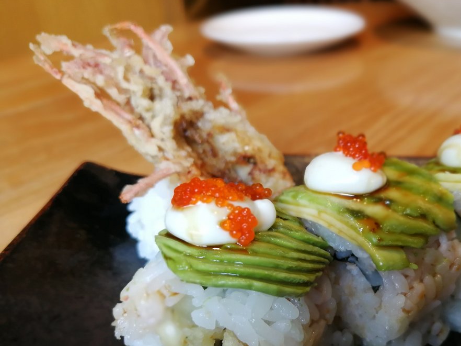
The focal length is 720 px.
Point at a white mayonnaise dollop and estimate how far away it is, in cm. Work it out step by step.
Position in the image: (210, 220)
Edges: (165, 227), (274, 213)
Size in pixels = √((274 − 165)² + (227 − 213)²) = 110 px
Real size ≈ 2.4 cm
Depth = focal length × real size ÷ size in pixels = 720 × 2.4 ÷ 110 = 15.7 cm
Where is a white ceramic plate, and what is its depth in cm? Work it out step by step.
Position in the image: (283, 29)
Edges: (201, 31), (364, 25)
Size in pixels = √((364 − 201)² + (31 − 25)²) = 163 px
Real size ≈ 10.1 cm
Depth = focal length × real size ÷ size in pixels = 720 × 10.1 ÷ 163 = 44.6 cm
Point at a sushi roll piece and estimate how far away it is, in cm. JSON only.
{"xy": [230, 303], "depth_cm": 16.4}
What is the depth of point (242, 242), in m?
0.161
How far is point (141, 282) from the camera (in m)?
0.168
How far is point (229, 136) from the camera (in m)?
0.214
